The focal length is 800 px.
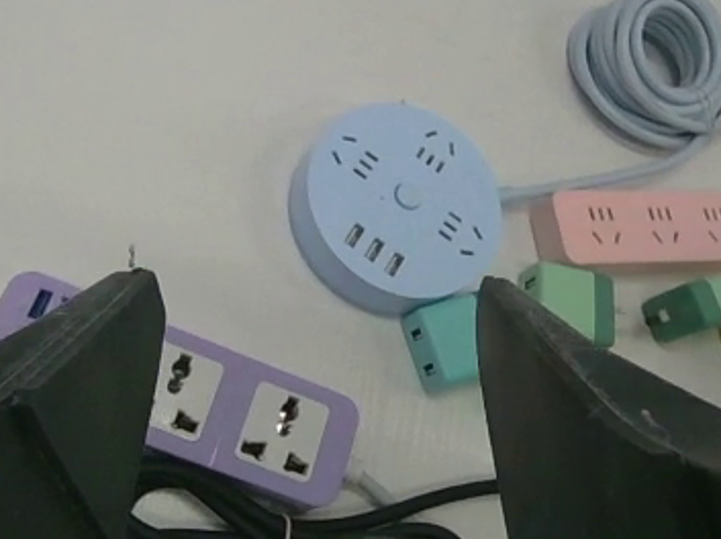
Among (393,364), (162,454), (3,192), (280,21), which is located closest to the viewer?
(162,454)

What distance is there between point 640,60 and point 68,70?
331 millimetres

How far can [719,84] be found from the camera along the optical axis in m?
0.506

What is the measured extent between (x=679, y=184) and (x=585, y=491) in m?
0.479

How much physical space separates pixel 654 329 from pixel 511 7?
223 millimetres

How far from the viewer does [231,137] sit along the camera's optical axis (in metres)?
0.410

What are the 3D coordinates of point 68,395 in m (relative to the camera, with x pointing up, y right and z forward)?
(-0.016, -0.037, 0.101)

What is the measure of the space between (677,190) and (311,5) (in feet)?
0.796

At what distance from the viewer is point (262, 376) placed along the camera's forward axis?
347 mm

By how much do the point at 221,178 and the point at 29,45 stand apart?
116mm

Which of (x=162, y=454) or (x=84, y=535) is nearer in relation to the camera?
(x=84, y=535)

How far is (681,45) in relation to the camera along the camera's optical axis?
52.5cm

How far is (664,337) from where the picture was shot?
1.516 ft

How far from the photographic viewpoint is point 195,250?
0.384m

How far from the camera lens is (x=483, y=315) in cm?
13.9

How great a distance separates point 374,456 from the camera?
385mm

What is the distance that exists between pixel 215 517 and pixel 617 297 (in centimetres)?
25.9

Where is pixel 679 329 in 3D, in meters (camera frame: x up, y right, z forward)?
(-0.033, 0.177, 0.451)

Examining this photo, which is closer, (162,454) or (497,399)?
(497,399)

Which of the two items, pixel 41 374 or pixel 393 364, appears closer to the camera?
pixel 41 374

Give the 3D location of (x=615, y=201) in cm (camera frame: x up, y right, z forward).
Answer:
(3.9, 14.5, 45.6)

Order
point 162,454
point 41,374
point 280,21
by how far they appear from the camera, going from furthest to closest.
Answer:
point 280,21
point 162,454
point 41,374

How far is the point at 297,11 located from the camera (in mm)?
452
